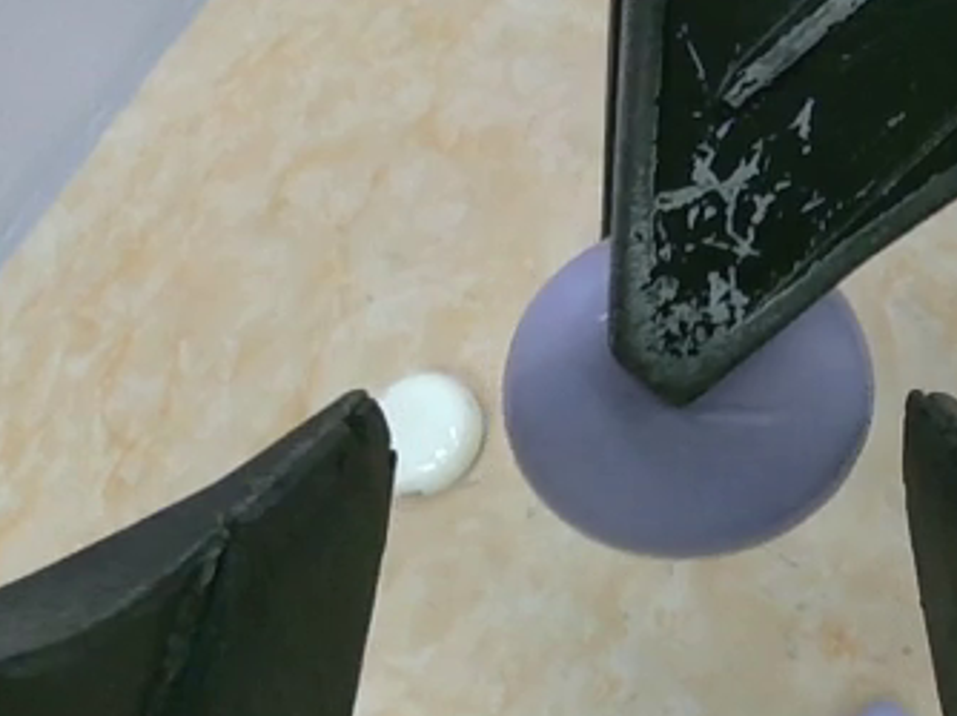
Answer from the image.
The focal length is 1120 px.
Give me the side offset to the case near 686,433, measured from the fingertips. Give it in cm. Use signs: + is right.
+0.4
